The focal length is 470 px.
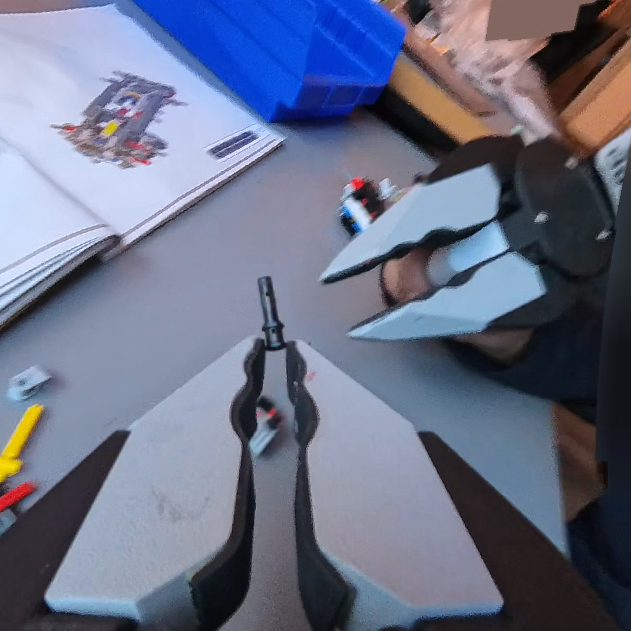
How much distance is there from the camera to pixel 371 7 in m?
0.598

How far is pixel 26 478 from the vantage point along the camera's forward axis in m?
0.153

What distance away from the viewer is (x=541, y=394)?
1.302 ft

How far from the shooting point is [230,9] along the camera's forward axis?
1.517 feet

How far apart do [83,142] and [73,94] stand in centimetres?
5.5

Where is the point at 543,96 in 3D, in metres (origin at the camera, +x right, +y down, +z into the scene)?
(0.474, -0.444, 1.121)

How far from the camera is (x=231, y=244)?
31.9 centimetres

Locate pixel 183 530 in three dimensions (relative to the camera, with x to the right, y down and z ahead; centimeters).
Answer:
(-2.1, 3.5, 6.8)

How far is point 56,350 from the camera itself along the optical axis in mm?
195

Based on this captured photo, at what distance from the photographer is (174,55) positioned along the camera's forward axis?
47.6 cm

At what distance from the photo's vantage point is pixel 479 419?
33.4cm

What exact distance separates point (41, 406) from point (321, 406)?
0.129 meters

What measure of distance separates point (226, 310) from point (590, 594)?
0.231m

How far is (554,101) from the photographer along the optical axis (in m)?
4.881

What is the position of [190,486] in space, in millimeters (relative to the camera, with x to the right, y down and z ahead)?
(-22, 31, 77)

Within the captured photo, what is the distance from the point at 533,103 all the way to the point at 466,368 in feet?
2.840
